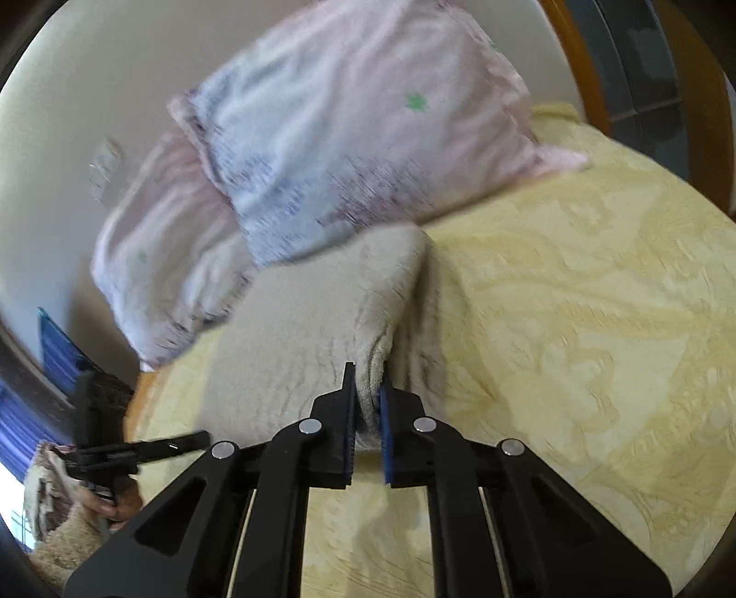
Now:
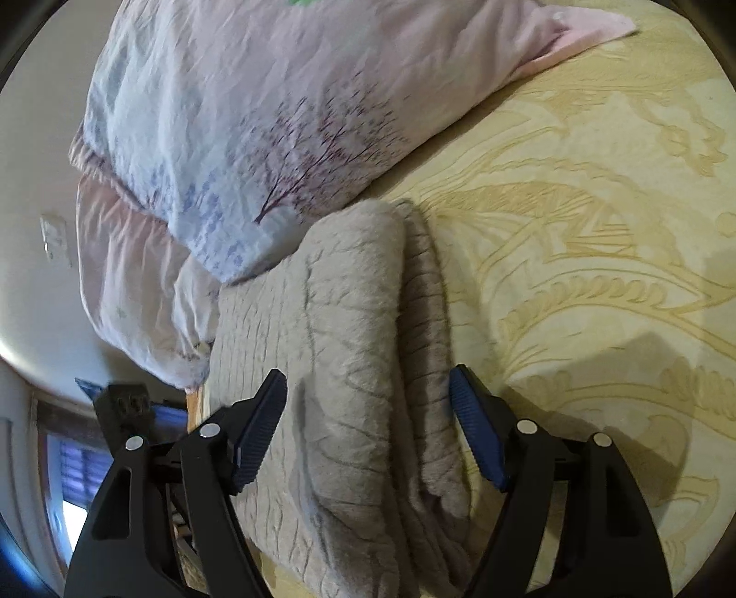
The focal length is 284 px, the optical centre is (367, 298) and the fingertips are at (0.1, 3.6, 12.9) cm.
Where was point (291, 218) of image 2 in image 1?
[346, 230]
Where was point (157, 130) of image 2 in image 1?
[279, 132]
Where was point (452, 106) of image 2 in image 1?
[464, 194]
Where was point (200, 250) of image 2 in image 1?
[260, 230]
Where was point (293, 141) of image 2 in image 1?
[376, 184]
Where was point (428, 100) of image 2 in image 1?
[453, 187]
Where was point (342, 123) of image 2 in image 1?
[405, 185]
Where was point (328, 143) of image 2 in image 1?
[393, 193]
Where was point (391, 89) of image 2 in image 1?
[438, 174]
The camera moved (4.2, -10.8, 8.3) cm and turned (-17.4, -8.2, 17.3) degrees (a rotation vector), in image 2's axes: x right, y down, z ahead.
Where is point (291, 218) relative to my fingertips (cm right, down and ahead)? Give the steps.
In image 1: (346, 230)
Lens distortion: small
Without the rotation = (346, 230) rotated by (17.4, 8.2, -17.3) degrees = (351, 135)
Shift in y = 135 - 218 = -83 px
Pixels from centre = 135 - 298 = -163 px
Depth = (focal length * move down - pixels from centre * move ahead) / shift = (284 * (-10.8) - (-163) * 8.3) / (-83) = (-3067.2 - (-1352.9)) / (-83) = -1714.3 / (-83) = 20.7 cm
Right of the camera ≈ -5.9 cm
Down from the camera ≈ -6.1 cm
Offset = (right, down, depth) - fingertips = (-5.9, -6.1, 20.7) - (0.1, 3.6, 12.9) = (-6.0, -9.7, 7.8) cm
Would closing now pinch that exact spot? no
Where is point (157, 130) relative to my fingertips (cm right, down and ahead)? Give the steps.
In image 1: (279, 132)
Lens distortion: too large to triangulate
Estimated depth ≈ 15.8 cm
Right of the camera ≈ -17.9 cm
Down from the camera ≈ -14.2 cm
Offset = (right, down, depth) - fingertips = (-17.9, -14.2, 15.8) - (0.1, 3.6, 12.9) = (-18.0, -17.8, 2.9) cm
Would closing now pinch that exact spot? no
